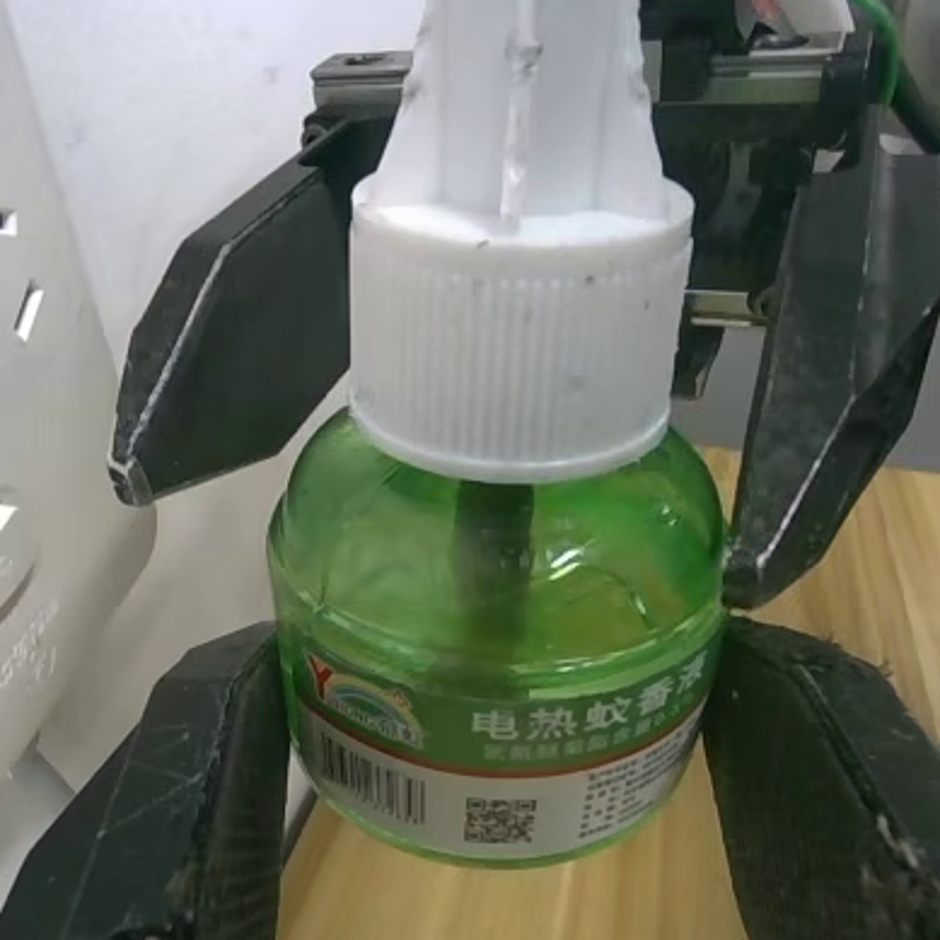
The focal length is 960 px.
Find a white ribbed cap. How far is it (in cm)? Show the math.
Position in the image: (523, 230)
Endpoints: (354, 235), (689, 235)
Apparent span = 689 − 354 = 335 px
Physical span ≈ 2.4 cm
Distance = focal length × physical span ÷ apparent span = 960 × 2.4 ÷ 335 = 6.9 cm
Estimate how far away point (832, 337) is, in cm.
8.3
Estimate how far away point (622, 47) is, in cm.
6.2
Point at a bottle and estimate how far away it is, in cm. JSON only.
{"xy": [496, 537], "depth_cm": 7.4}
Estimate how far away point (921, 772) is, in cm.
6.5
